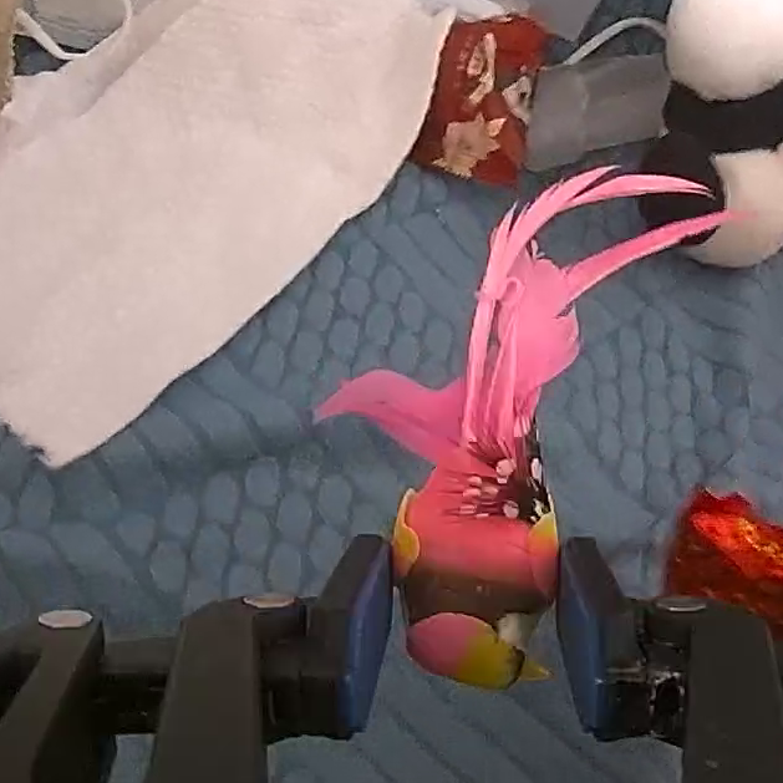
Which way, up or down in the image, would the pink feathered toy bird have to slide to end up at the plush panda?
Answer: up
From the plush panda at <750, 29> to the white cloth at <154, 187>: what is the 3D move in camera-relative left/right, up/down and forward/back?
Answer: 17.3 cm to the left, 5.3 cm down and 2.1 cm back
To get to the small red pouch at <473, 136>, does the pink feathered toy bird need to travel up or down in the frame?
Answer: up
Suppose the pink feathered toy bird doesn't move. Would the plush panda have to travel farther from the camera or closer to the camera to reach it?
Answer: closer
